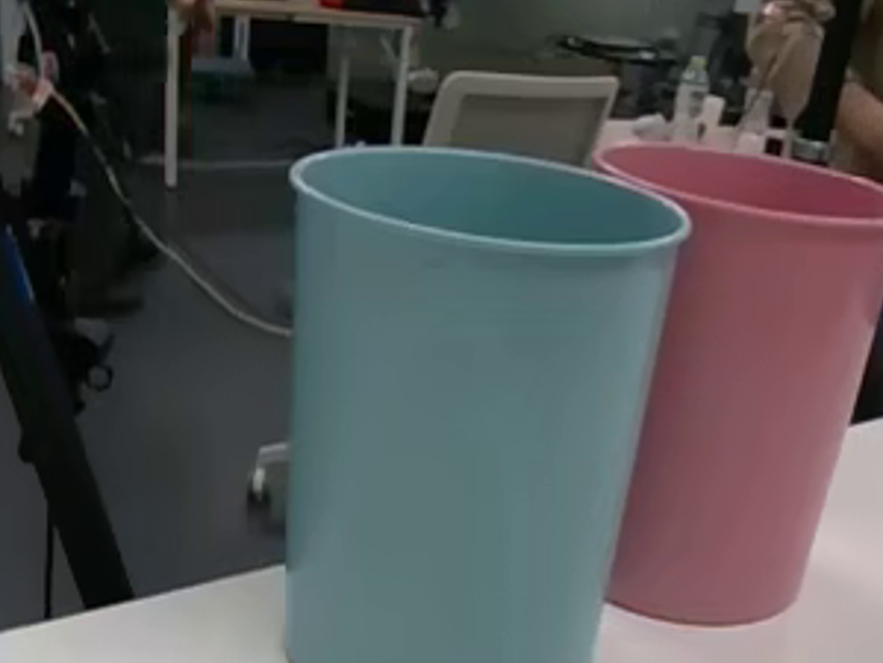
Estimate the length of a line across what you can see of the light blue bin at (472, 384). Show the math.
Actual span ≈ 13.2 cm
Edges: (292, 438), (633, 443)
Span in pixels = √((633 - 292)² + (443 - 438)²) = 341 px
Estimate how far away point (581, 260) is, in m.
0.38
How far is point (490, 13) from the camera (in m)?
5.45
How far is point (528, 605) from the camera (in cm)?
45.5
